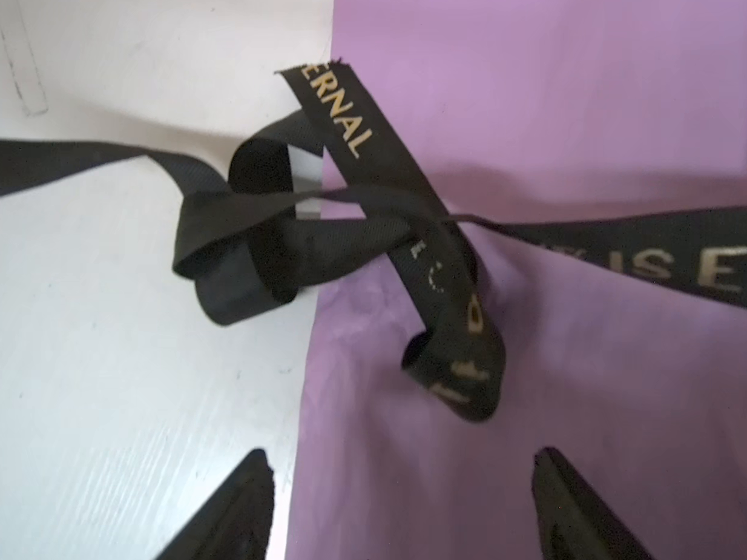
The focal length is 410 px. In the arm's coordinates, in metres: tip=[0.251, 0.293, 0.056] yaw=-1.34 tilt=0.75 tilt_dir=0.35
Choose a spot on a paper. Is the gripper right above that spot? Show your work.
Paper: at (626, 43)
Spot straight below the gripper: (409, 448)
Offset right in the picture ≈ 0.064 m
Offset up in the picture ≈ 0.103 m
Picture right, in the arm's axes = (cos(yaw), sin(yaw)) = (cos(-1.34), sin(-1.34)) = (0.229, -0.973)
Picture up, in the arm's axes = (-sin(yaw), cos(yaw)) = (0.973, 0.229)
Move = offset right × picture right + offset up × picture up = 0.064 × (0.229, -0.973) + 0.103 × (0.973, 0.229) = (0.115, -0.039) m
Target = tip + move = (0.251, 0.293) + (0.115, -0.039) = (0.366, 0.254) m
Length of the move = √(0.115² + (-0.039)²) = 0.121 m
Lined up (within 0.02 m)? 0.121 ≥ 0.02, so no
